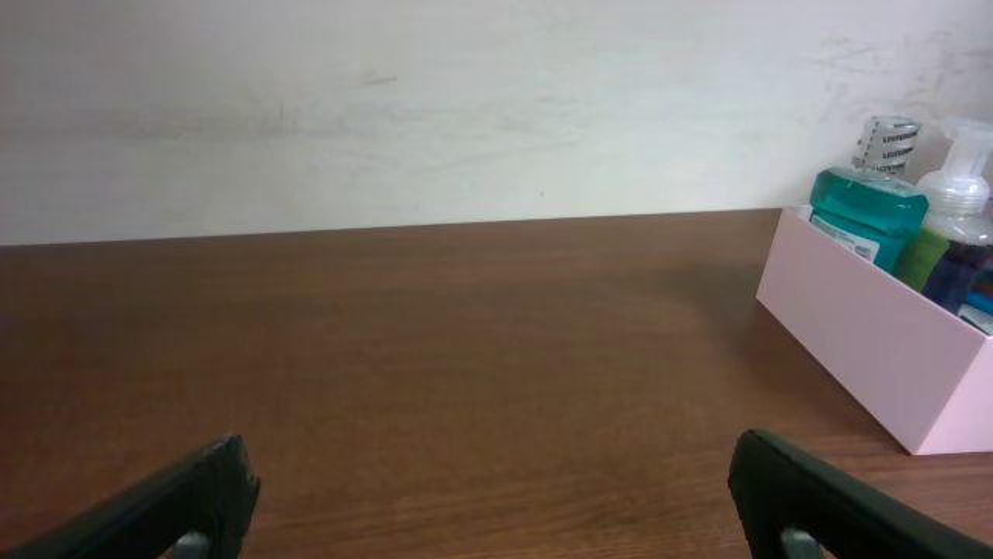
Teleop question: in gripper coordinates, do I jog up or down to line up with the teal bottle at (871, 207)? Down.
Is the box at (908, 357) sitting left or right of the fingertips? Right.
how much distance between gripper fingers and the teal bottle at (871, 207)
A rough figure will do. About 38cm.
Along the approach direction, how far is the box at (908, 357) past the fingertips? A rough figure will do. About 19cm.
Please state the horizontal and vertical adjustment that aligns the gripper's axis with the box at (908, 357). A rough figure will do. Right by 26cm, down by 11cm.
